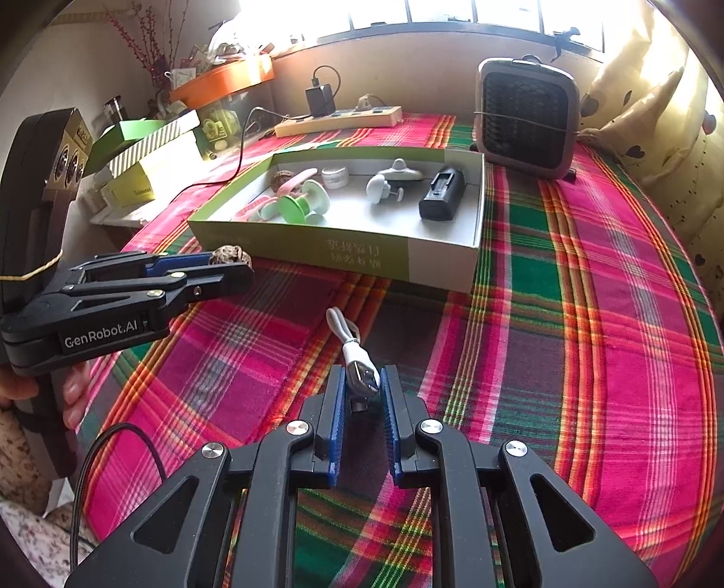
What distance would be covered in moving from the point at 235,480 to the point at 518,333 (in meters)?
0.147

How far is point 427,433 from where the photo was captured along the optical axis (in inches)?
2.92

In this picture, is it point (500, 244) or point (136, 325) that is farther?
point (500, 244)

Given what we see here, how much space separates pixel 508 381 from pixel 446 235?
0.374 feet

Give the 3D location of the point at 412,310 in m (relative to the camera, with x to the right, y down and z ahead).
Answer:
(0.030, 0.004, 0.158)

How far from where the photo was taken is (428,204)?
196mm

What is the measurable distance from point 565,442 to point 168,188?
2.205 feet

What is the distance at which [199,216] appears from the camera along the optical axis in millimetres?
222

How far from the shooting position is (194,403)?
0.138m

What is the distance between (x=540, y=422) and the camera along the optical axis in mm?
103

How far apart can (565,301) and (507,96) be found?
21.8 cm

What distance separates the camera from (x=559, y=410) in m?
0.104

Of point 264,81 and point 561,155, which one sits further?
point 264,81

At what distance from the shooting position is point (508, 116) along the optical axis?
0.210 m

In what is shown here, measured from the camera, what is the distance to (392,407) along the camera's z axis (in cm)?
9.0

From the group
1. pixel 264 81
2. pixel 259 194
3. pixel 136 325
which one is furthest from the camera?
pixel 264 81

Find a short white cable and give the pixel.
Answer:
(351, 344)

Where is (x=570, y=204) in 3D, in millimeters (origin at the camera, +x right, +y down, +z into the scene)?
(208, -98, 205)
